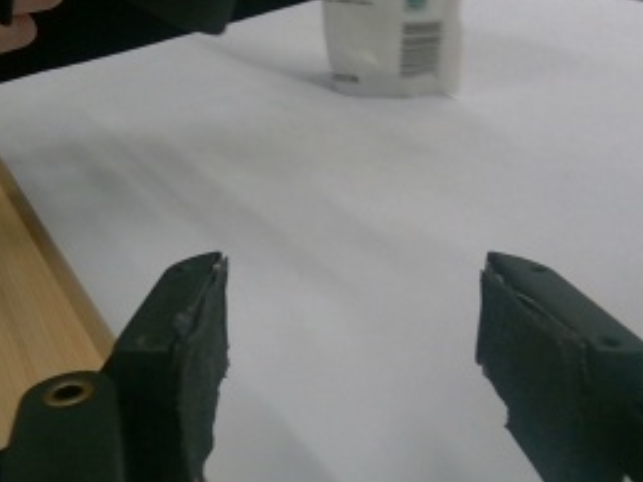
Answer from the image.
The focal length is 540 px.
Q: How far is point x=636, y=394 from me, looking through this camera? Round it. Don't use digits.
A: Seven centimetres.
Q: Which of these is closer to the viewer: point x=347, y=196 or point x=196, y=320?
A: Point x=196, y=320.
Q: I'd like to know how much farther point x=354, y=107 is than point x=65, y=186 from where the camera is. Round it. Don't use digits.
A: Six centimetres.
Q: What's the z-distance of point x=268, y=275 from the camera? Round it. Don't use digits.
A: Twenty-two centimetres.
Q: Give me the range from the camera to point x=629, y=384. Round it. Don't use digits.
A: Seven centimetres.
